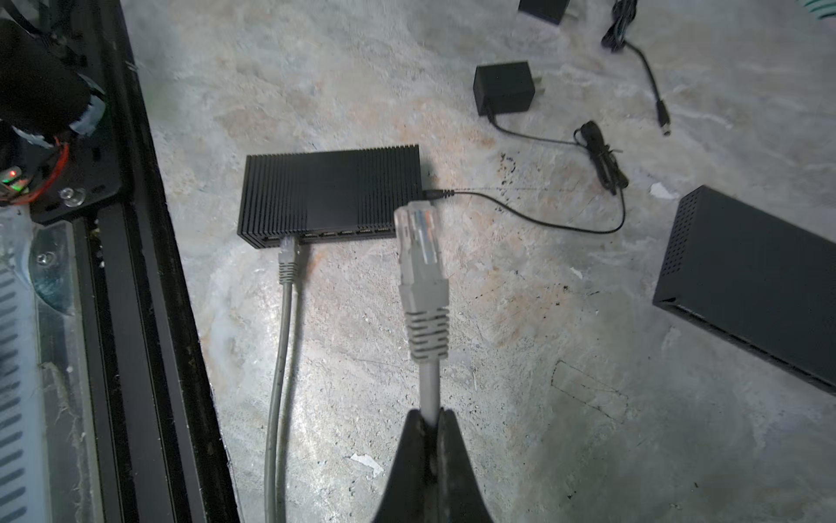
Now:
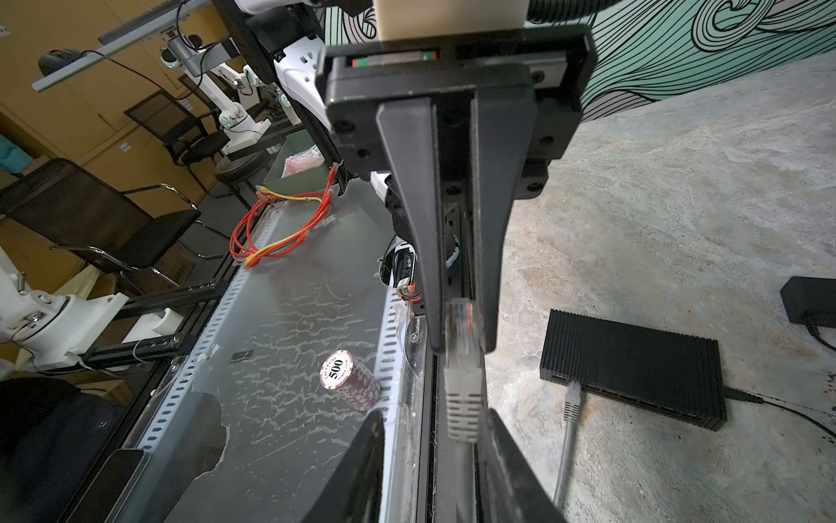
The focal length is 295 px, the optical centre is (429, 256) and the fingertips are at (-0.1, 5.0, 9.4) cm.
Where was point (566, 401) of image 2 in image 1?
[280, 262]
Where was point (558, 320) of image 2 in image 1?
[258, 167]
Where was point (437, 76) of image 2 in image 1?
out of view
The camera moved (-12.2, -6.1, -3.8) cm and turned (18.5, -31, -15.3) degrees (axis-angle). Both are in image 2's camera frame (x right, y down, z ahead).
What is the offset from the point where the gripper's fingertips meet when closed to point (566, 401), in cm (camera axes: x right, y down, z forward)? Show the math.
In image 1: (280, 262)
Lens distortion: small
With the camera's turn undone = (280, 262) rotated by (-18.5, 31, 15.3) degrees = (439, 339)
Parallax in x = 439 - 566 = -127 px
Pixels from centre = 439 - 429 = 10 px
Depth = (focal length * move right - pixels from centre * move ahead) / parallax = (295 * (-12.2) - 10 * (-3.8)) / (-127) = (-3599 - (-38)) / (-127) = -3561 / (-127) = 28.0 cm
Right of the camera: about 12.9 cm
Down from the camera: about 12.9 cm
From the fingertips = (right, down, depth) - fingertips = (12.9, 12.9, 28.0) - (-0.1, 5.0, 9.4) = (13.0, 7.9, 18.6) cm
Between the fingers? no
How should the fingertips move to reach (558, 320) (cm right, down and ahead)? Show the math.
In image 1: (258, 167)
Lens distortion: small
With the camera's turn undone = (258, 167) rotated by (-18.5, 31, 15.3) degrees = (449, 255)
Parallax in x = 449 - 558 = -109 px
Pixels from centre = 449 - 429 = 20 px
Depth = (focal length * move right - pixels from centre * move ahead) / parallax = (295 * (-12.2) - 20 * (-3.8)) / (-109) = (-3599 - (-76)) / (-109) = -3523 / (-109) = 32.3 cm
Right of the camera: about 14.1 cm
Down from the camera: about 6.5 cm
From the fingertips = (right, down, depth) - fingertips = (14.1, 6.5, 32.3) - (-0.1, 5.0, 9.4) = (14.2, 1.5, 22.9) cm
Between the fingers? no
